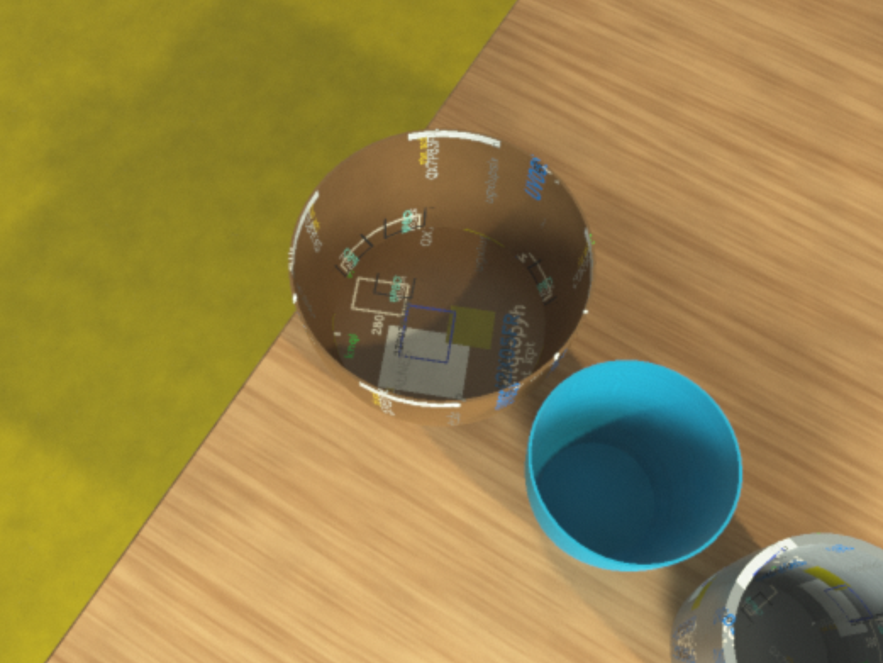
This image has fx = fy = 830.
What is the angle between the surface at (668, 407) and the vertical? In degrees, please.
7
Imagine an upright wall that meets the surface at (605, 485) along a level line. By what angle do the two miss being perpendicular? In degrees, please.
0
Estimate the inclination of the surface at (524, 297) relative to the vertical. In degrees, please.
90
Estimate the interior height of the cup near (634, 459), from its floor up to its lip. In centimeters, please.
7.8
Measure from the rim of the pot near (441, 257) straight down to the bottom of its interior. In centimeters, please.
6.9
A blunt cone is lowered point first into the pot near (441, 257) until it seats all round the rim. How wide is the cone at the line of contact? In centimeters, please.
13.1
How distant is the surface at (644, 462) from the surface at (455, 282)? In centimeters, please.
13.1
